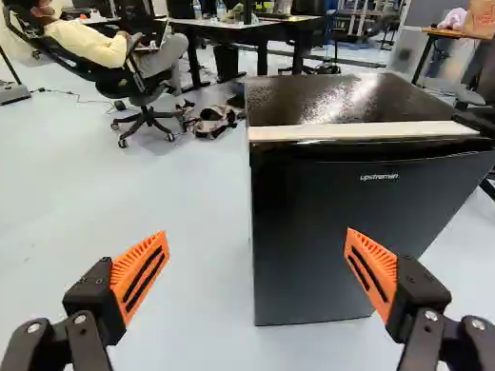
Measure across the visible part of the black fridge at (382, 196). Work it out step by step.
Actual size ≈ 45.6 cm
Opposite edges: (251, 201), (470, 193)
Size in the image = √((470 − 251)² + (201 − 193)²) = 219 px
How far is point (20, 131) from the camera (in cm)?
228.7
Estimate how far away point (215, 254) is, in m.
1.124
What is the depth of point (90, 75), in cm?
141.3
